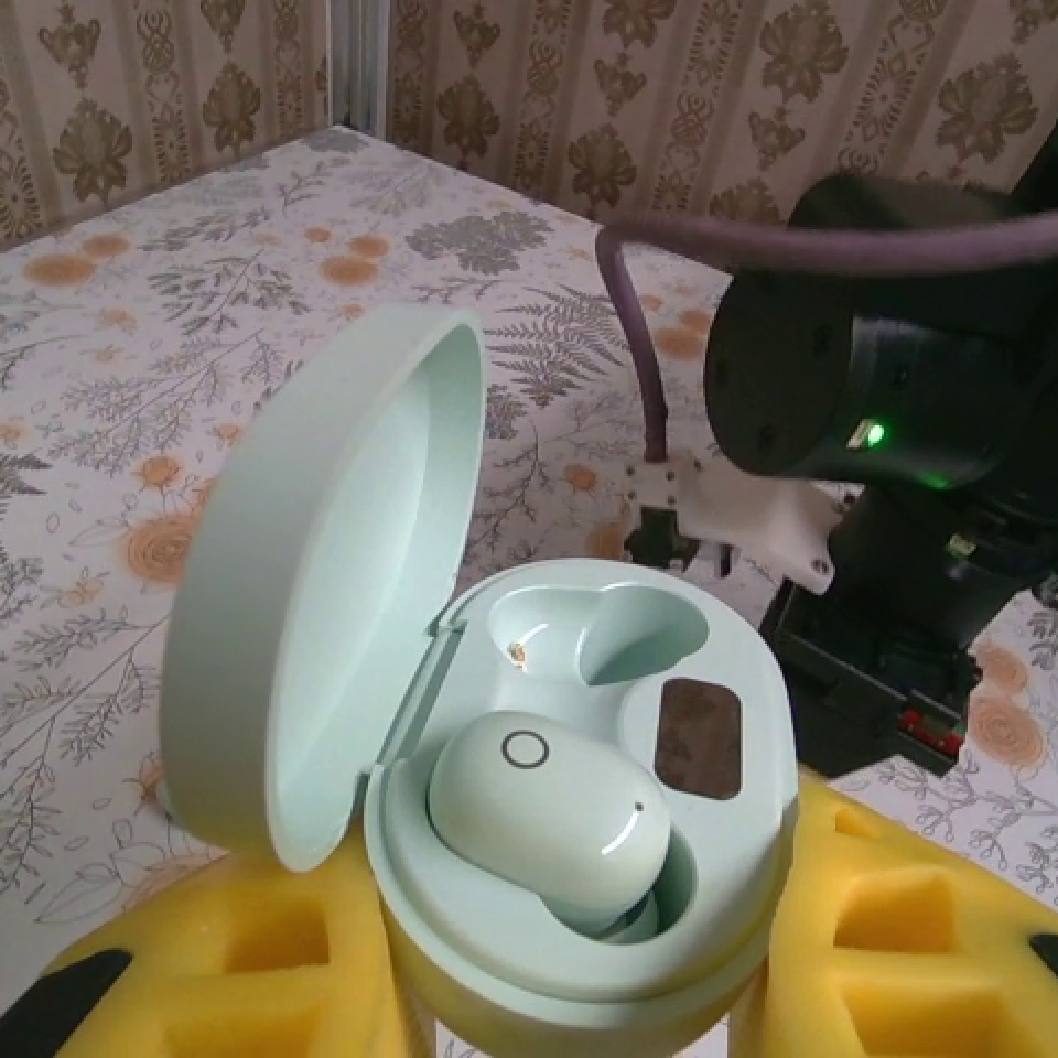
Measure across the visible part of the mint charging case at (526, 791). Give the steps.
Physical size ≈ 6.4 cm
Endpoints: (229, 460), (723, 1012)
Size in the image = √((723 − 229)² + (1012 − 460)²) = 741 px
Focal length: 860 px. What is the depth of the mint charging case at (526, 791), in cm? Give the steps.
Distance = focal length × physical size ÷ size in the image = 860 × 6.4 ÷ 741 = 7.4 cm
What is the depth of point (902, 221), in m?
0.175
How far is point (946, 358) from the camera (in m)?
0.189
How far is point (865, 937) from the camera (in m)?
0.078
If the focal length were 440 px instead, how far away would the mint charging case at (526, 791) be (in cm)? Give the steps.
Distance = focal length × physical size ÷ size in the image = 440 × 6.4 ÷ 741 = 3.8 cm
